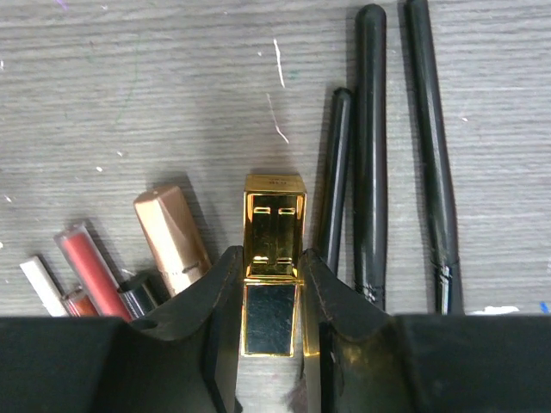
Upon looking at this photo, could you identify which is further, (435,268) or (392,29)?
(435,268)

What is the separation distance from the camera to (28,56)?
14.1 centimetres

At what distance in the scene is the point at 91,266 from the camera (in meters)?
0.163

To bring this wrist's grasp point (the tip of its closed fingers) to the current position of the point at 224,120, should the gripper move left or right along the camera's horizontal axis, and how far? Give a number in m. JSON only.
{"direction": "left", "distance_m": 0.018}

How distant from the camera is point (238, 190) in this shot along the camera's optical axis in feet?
0.518

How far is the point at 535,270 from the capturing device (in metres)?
0.168

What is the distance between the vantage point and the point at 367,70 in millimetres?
132

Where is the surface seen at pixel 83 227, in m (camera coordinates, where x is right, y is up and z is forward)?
(-0.084, -0.009, 0.163)

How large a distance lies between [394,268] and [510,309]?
62 millimetres

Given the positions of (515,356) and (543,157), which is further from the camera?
(543,157)

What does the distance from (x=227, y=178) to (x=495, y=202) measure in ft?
0.374

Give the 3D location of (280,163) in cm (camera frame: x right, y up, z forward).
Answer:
(0.2, 1.8, 15.3)

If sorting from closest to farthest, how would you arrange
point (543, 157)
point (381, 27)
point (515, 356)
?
point (515, 356), point (381, 27), point (543, 157)

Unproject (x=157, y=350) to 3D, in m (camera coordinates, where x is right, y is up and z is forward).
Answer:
(-0.014, -0.018, 0.046)

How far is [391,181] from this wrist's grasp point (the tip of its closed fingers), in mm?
59

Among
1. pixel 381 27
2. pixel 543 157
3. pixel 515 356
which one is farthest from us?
pixel 543 157

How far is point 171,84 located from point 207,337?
10.5 centimetres

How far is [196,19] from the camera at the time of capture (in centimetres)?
13.5

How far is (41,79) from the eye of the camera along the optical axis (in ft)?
0.472

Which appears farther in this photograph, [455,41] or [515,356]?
[455,41]

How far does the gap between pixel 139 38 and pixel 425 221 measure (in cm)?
13.6

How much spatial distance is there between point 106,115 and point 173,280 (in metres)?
0.071

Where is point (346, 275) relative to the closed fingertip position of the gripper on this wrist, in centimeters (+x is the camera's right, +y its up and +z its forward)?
(3.5, -1.2, 2.3)

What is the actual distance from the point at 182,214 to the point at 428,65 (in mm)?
107

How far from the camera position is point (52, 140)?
0.152 meters

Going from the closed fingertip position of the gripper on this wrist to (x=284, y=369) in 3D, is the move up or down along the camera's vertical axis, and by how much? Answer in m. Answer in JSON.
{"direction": "down", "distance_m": 0.065}

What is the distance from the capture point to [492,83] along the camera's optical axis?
5.53 inches
